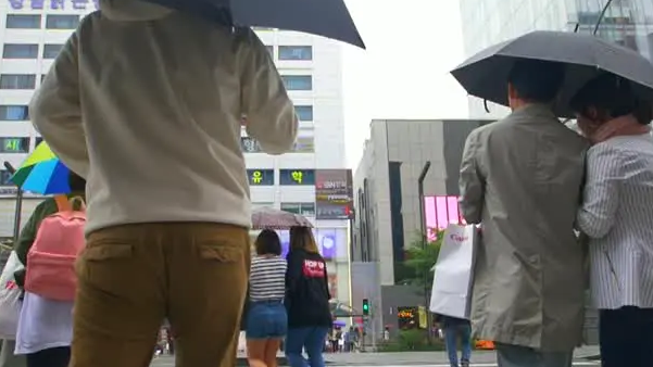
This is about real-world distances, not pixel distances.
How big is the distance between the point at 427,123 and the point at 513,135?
54.8 metres

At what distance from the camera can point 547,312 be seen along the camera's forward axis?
2392mm

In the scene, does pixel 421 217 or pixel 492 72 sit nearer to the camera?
pixel 492 72

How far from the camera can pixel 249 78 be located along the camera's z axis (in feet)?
6.66

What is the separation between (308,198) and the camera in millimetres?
47208

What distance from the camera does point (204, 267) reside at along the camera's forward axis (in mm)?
1638

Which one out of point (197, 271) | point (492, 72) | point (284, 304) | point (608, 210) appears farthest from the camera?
point (284, 304)

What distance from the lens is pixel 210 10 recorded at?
168 centimetres

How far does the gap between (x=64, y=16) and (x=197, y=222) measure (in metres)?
58.5

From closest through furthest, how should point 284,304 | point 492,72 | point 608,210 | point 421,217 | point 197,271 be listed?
point 197,271, point 608,210, point 492,72, point 284,304, point 421,217

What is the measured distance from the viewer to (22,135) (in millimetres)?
48819

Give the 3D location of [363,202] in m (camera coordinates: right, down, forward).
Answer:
(4.00, 2.37, 69.10)

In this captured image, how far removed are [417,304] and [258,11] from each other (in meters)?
44.5

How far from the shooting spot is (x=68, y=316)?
305 cm

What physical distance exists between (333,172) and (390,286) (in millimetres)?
10252

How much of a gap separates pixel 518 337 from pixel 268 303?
364 centimetres

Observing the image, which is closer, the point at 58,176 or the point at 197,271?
the point at 197,271

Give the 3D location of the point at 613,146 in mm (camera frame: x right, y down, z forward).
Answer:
(1165, -142, 2575)

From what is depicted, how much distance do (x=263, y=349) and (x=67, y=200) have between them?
10.2 ft

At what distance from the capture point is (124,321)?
1.60m

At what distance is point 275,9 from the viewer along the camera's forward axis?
1.77 metres

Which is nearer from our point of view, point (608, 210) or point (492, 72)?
point (608, 210)

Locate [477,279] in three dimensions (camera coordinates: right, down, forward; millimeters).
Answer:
(650, 426, 2642)
